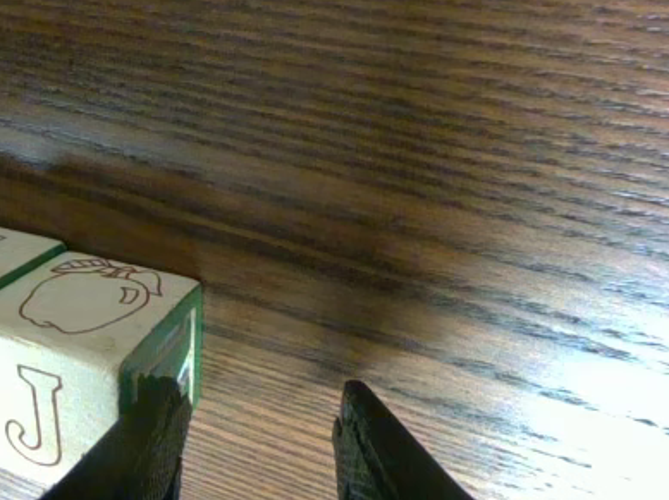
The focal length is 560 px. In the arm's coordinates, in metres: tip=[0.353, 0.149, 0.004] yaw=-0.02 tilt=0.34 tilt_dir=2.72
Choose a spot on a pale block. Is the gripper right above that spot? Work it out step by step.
Pale block: at (92, 325)
Spot straight below the gripper: (278, 364)
Error right in the image: about -0.024 m
Error up in the image: about 0.017 m
Image right, in the arm's axes = (cos(yaw), sin(yaw)) = (cos(-0.02), sin(-0.02)) = (1.000, -0.020)
Image up, in the arm's axes = (-sin(yaw), cos(yaw)) = (0.020, 1.000)
Move = error right * image right + error up * image up = -0.024 * (1.000, -0.020) + 0.017 * (0.020, 1.000) = (-0.024, 0.017) m
New position = tip + move = (0.353, 0.149) + (-0.024, 0.017) = (0.329, 0.166) m
Distance to move = sqrt((-0.024)^2 + 0.017^2) = 0.029 m
Lined up (within 0.02 m)? 0.029 >= 0.02, so no
